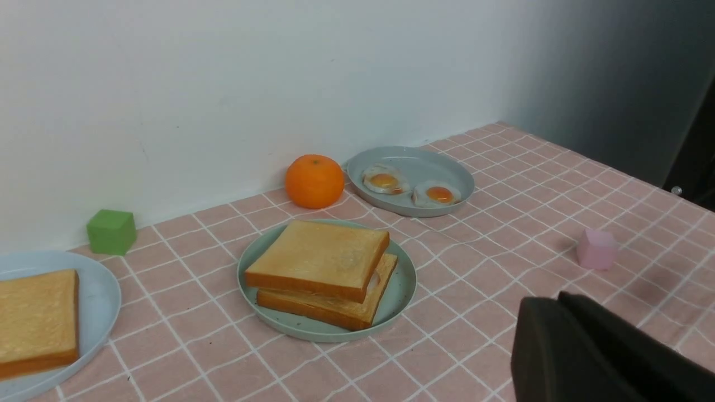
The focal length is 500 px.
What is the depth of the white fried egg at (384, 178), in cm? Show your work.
Physical size ≈ 6.8 cm
Opposite edges: (362, 177), (407, 180)
Size in the image = √((407 - 362)² + (180 - 177)²) = 45 px
Distance from the camera = focal length × physical size / size in the image = 500 × 6.8 / 45 = 75.6 cm
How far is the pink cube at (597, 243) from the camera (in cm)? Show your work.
Physical size ≈ 4.8 cm
Opposite edges: (593, 268), (600, 231)
Size in the image = √((600 - 593)² + (268 - 231)²) = 38 px
Distance from the camera = focal length × physical size / size in the image = 500 × 4.8 / 38 = 63.2 cm
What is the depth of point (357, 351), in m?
0.486
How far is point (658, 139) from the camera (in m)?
1.550
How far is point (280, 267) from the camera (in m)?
0.500
